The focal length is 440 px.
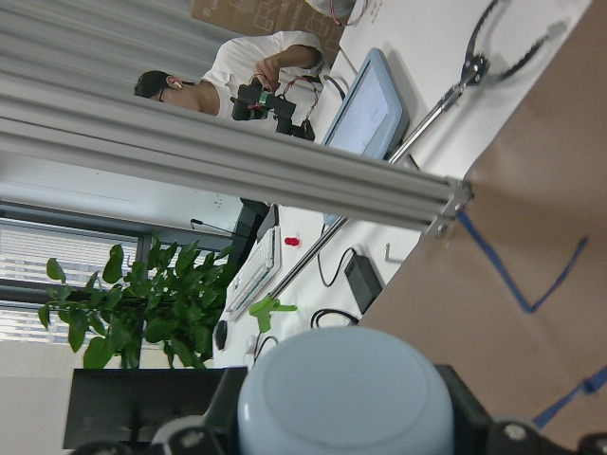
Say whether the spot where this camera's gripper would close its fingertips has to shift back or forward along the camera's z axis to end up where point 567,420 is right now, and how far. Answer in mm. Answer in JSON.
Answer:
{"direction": "forward", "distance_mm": 188}

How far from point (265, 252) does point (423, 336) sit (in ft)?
2.502

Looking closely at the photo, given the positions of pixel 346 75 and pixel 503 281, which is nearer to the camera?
pixel 503 281

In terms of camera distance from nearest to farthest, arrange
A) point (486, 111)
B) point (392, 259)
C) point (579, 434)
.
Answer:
point (579, 434) → point (486, 111) → point (392, 259)

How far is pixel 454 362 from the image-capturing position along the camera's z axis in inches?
18.40

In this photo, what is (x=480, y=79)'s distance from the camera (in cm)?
58.5

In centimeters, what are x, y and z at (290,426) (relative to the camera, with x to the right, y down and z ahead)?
(-0.4, 5.0, 11.1)

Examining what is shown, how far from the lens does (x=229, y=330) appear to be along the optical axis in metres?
1.534

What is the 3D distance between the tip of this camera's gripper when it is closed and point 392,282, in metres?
0.441

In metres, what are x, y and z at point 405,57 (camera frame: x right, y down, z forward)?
(0.179, -0.306, 0.792)

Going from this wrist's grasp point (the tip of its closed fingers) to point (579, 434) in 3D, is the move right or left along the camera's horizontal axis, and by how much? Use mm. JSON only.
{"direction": "right", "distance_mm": 200}

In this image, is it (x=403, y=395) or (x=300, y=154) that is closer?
(x=403, y=395)

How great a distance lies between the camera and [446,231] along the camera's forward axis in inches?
19.73

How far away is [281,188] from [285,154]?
0.036 m

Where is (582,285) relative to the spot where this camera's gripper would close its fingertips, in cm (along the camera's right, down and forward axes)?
(21.2, -1.0, 19.5)

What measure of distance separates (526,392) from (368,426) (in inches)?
13.43

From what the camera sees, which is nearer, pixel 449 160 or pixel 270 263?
pixel 449 160

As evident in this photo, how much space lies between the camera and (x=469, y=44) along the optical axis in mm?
617

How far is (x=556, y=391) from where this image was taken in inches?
14.19

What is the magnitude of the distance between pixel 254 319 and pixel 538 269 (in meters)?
1.018

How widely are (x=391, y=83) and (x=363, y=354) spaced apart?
698 millimetres

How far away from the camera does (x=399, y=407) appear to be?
11.5cm

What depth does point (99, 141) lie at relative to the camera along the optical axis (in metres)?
0.352

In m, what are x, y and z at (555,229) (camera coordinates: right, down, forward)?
(0.219, 0.002, 0.386)

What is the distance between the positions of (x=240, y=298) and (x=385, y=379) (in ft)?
4.224

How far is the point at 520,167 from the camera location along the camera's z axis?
16.89 inches

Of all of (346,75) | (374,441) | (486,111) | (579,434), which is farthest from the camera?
(346,75)
